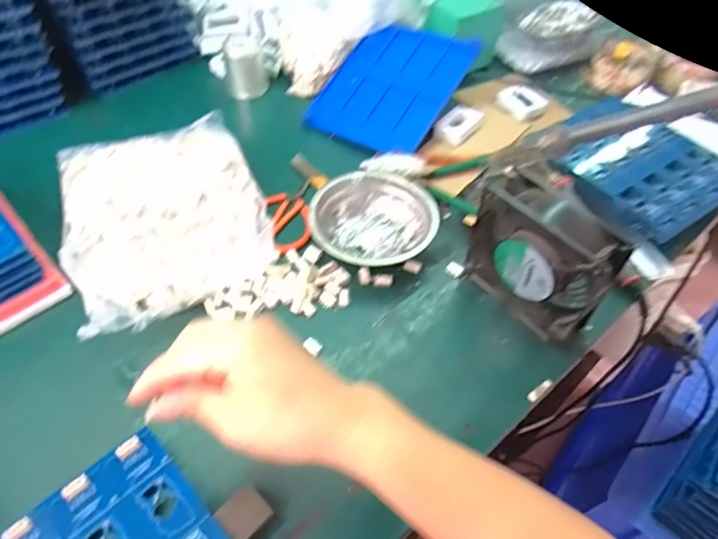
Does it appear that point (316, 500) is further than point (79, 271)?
No

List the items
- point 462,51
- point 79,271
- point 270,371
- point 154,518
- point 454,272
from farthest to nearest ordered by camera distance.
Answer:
point 462,51, point 454,272, point 79,271, point 154,518, point 270,371

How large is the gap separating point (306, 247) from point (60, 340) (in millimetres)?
241

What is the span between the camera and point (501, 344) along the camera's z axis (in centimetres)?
44.9

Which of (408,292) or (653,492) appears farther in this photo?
(653,492)

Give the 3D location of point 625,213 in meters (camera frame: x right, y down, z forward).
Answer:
(0.293, -0.062, 0.538)

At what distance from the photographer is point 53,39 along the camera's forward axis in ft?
2.011

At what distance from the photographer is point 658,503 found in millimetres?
656

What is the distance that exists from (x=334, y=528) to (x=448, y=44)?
23.32 inches

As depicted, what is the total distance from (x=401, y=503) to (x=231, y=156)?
1.356 feet

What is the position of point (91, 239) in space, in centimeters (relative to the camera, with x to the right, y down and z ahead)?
(-26.2, -2.9, 47.9)

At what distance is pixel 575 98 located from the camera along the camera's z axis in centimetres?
72.3

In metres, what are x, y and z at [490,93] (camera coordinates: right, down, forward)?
(0.192, -0.258, 0.718)

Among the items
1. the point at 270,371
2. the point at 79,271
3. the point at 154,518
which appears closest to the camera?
the point at 270,371

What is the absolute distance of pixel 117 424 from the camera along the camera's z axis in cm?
39.1

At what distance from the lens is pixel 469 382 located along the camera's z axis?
1.401 ft

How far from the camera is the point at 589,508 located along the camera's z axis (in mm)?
744

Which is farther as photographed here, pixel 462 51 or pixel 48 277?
pixel 462 51

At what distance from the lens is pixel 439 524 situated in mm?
270

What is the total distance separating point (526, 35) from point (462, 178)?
347 mm

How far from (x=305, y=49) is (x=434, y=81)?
0.193 m

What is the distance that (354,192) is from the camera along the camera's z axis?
1.758 ft

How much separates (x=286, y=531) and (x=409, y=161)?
1.288ft
